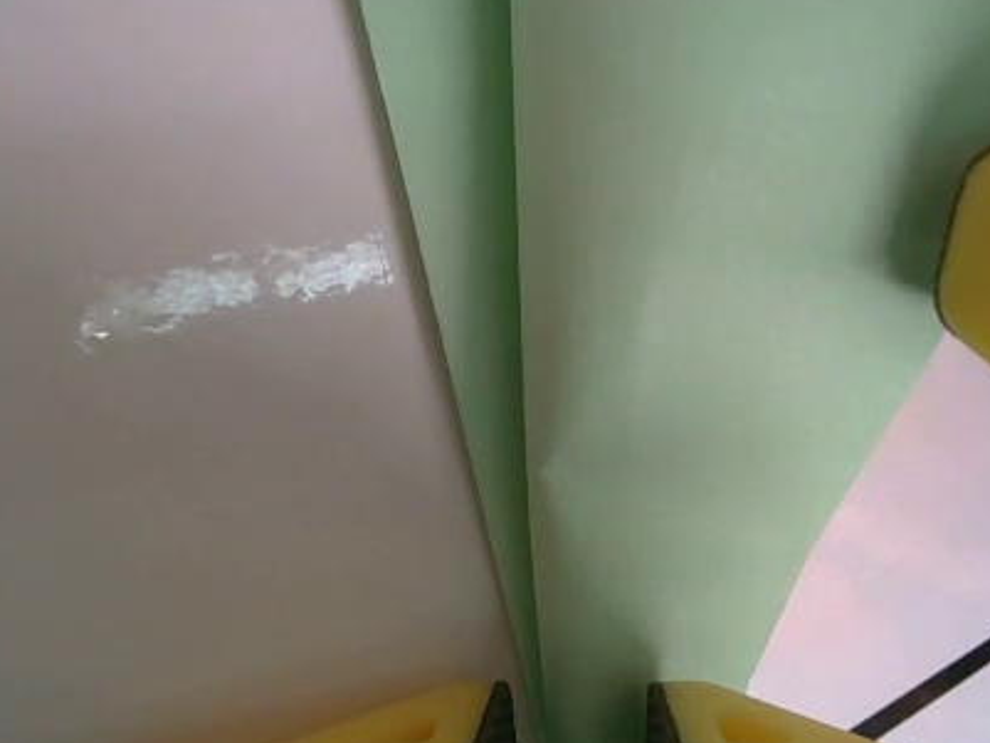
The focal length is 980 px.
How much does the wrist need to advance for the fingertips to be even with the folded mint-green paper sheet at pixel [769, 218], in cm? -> Around 1.9cm to go.
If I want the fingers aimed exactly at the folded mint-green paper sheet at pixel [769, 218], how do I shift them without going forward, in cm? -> That's 1.8cm right and 4.4cm up.
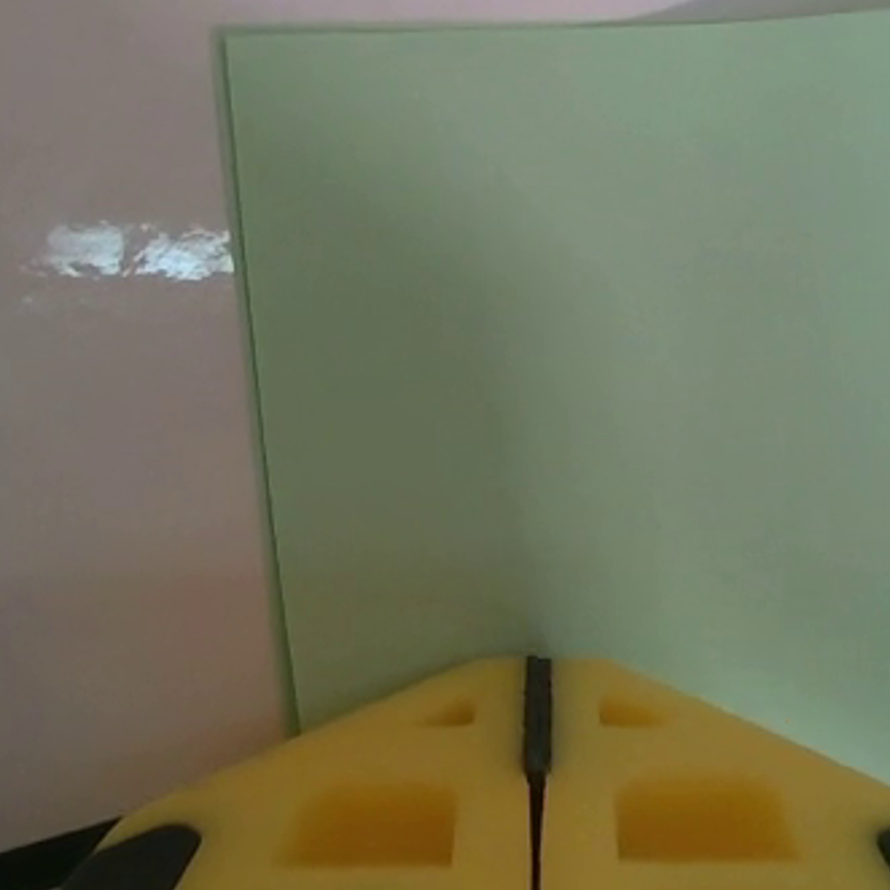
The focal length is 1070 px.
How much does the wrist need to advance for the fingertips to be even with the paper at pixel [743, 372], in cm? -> Around 2.2cm to go.
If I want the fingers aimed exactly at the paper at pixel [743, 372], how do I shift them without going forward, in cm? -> That's 2.0cm right and 2.2cm up.
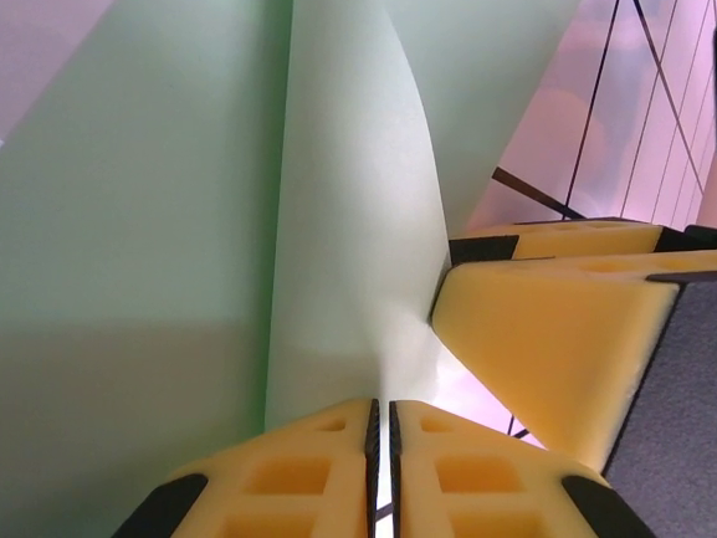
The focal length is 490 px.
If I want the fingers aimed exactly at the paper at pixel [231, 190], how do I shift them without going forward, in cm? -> That's 2.4cm left and 4.6cm up.
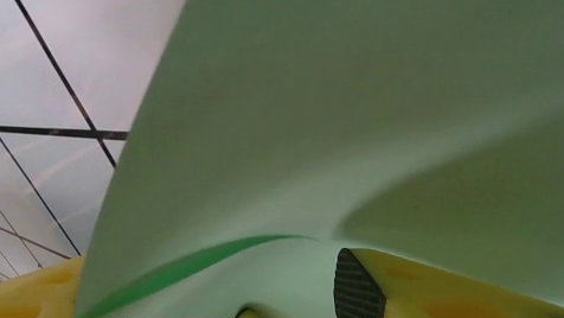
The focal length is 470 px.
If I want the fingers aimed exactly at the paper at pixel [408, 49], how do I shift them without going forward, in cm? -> That's 2.8cm right and 4.7cm up.
